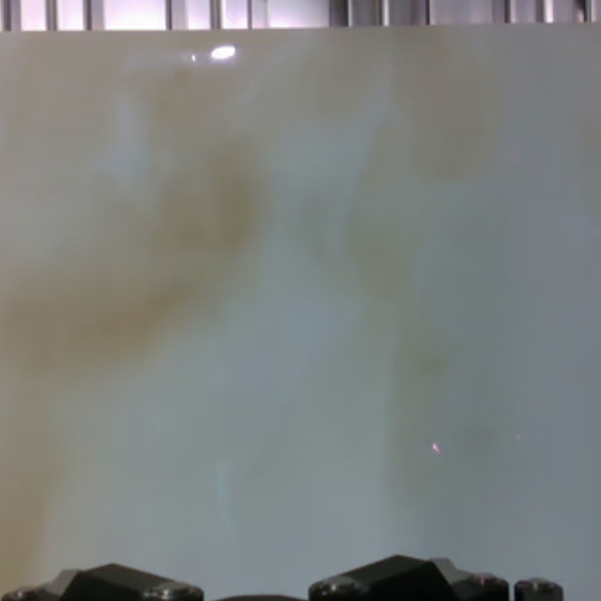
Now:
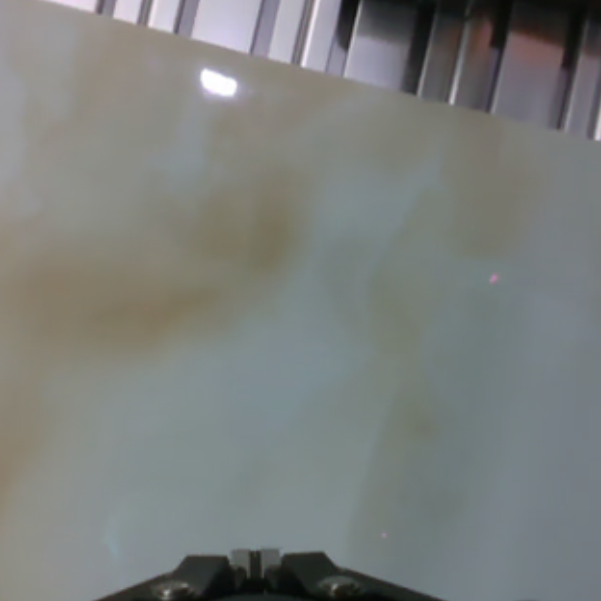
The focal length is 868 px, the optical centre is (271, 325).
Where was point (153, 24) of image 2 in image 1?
[63, 22]
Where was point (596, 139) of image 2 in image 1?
[547, 21]
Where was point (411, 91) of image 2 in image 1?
[342, 22]
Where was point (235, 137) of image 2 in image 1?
[175, 120]
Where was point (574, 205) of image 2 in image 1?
[540, 97]
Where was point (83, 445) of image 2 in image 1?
[104, 462]
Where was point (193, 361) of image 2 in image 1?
[189, 354]
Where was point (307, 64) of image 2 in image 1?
[228, 23]
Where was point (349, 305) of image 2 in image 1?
[331, 260]
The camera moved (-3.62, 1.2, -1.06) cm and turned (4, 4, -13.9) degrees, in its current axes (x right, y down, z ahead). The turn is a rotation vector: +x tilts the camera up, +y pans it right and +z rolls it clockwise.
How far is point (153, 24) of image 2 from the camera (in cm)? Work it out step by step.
Match in image 1: (63, 22)
Lens distortion: small
Corrected for the turn = (63, 22) rotated by (-4, -4, 13.9) degrees = (76, 36)
Shift in x = 76 - 153 = -77 px
Pixels from centre = 76 - 271 = -195 px
Depth = (focal length * move right - pixels from centre * move ahead) / shift = (868 * (-3.62) - (-195) * (-1.06)) / (-77) = (-3142.16 - 206.7) / (-77) = -3348.86 / (-77) = 43.5 cm
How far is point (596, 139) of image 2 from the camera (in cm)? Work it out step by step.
Match in image 1: (547, 21)
Lens distortion: small
Corrected for the turn = (547, 21) rotated by (-4, -4, 13.9) degrees = (532, 157)
Shift in x = 532 - 596 = -64 px
Pixels from centre = 532 - 271 = 261 px
Depth = (focal length * move right - pixels from centre * move ahead) / shift = (868 * (-3.62) - 261 * (-1.06)) / (-64) = (-3142.16 - (-276.66)) / (-64) = -2865.5 / (-64) = 44.8 cm
